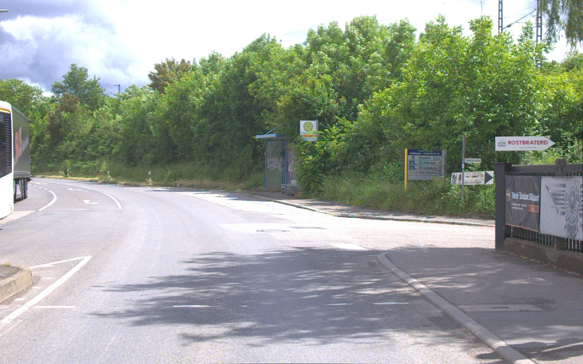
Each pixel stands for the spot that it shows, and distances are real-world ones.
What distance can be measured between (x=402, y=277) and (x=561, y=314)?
3.70 m

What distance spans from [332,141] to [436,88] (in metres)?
8.43

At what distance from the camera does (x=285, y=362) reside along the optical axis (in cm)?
795

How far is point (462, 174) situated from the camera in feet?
114

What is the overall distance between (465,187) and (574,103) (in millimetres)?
6490

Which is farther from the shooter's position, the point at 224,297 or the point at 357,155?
the point at 357,155

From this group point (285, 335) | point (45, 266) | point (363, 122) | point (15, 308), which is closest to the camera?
point (285, 335)

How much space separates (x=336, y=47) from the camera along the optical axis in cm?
5006

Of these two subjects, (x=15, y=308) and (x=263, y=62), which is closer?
(x=15, y=308)

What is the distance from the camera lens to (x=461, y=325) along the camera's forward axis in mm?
9610

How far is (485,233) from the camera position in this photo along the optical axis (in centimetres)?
2641

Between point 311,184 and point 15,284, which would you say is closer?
point 15,284

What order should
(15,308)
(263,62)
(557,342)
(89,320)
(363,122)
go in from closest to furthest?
1. (557,342)
2. (89,320)
3. (15,308)
4. (363,122)
5. (263,62)

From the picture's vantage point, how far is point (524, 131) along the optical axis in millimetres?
35931

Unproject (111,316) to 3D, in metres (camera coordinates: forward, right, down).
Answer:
(10.28, -1.76, 1.36)

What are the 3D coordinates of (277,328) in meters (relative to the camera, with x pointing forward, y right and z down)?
(9.64, -0.12, 1.38)

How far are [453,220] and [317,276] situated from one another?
61.3ft

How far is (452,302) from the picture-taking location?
1097 centimetres

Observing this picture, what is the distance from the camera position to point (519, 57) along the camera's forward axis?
35.8 metres

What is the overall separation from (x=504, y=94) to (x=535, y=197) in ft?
69.0

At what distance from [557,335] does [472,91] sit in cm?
2784

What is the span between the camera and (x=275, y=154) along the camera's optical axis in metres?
52.3

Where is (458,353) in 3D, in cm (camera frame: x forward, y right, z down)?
(834, 135, 139)
